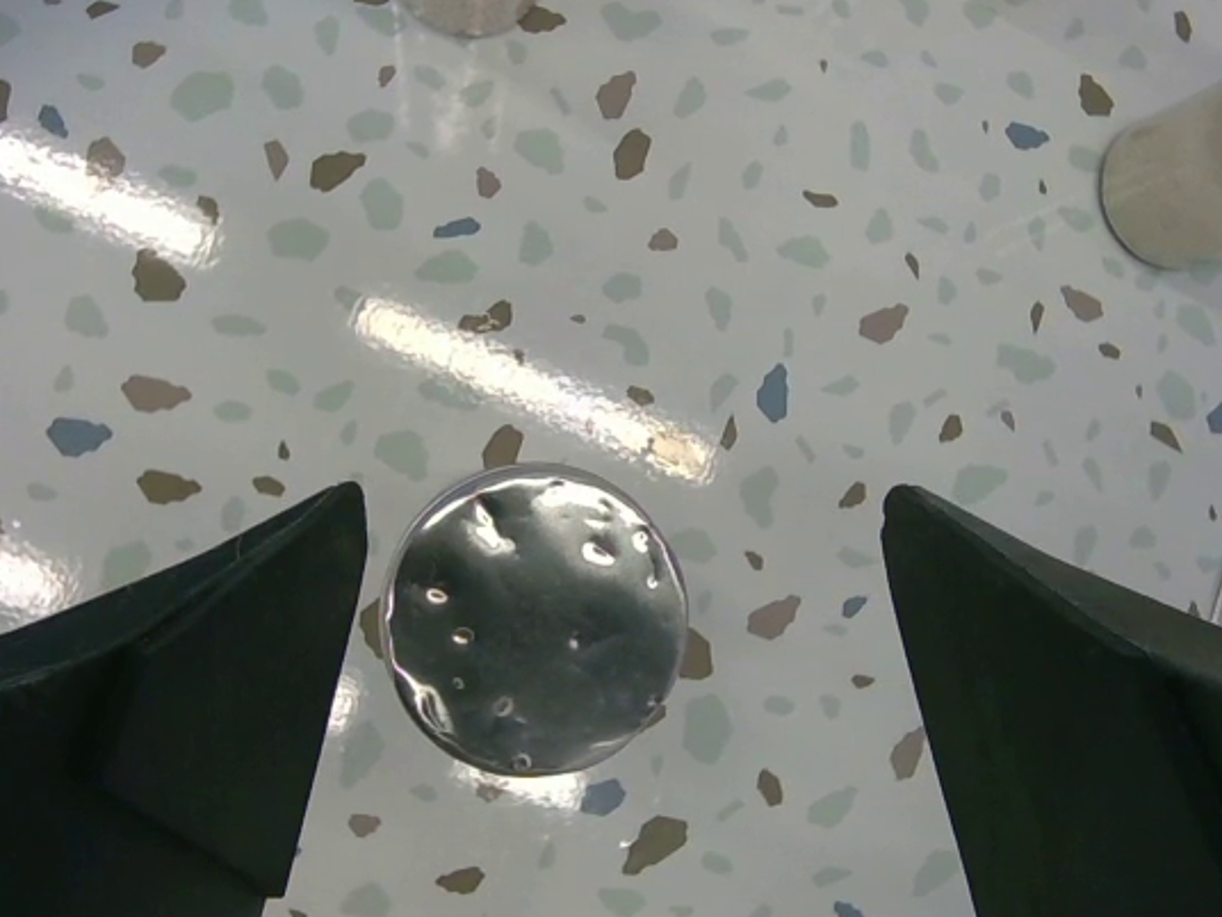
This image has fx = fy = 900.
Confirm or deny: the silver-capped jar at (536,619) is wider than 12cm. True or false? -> False.
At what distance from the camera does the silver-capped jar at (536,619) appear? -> 0.164m.
